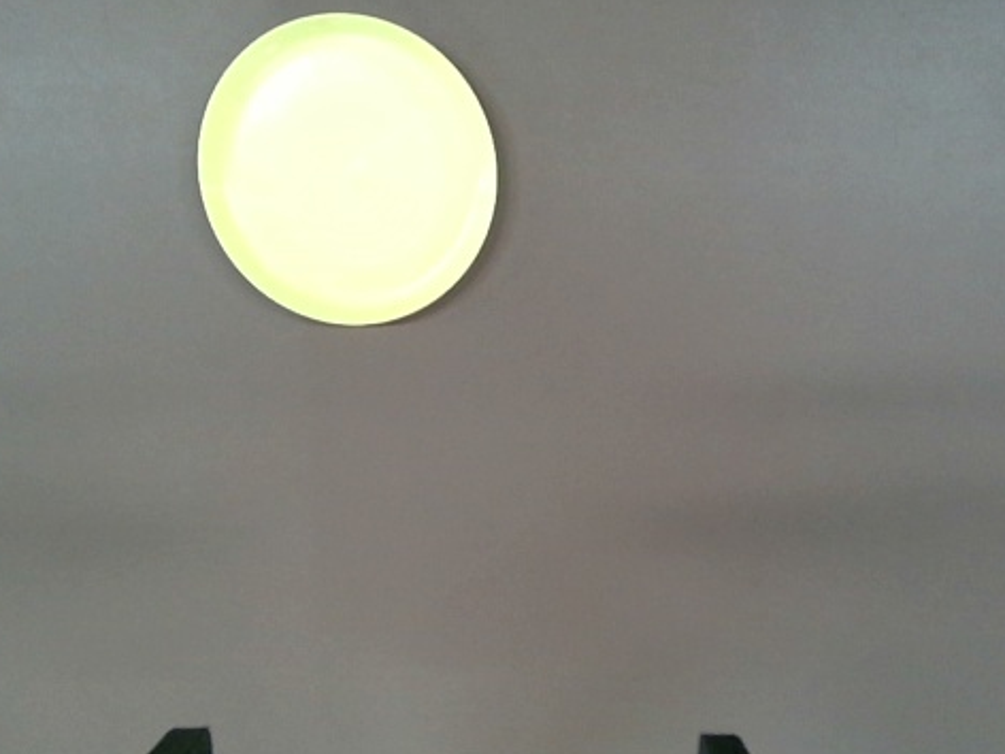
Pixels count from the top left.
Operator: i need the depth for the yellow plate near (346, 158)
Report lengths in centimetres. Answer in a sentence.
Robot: Measured from the camera, the yellow plate near (346, 158) is 52.0 cm away.
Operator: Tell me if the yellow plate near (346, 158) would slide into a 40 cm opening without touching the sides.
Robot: yes
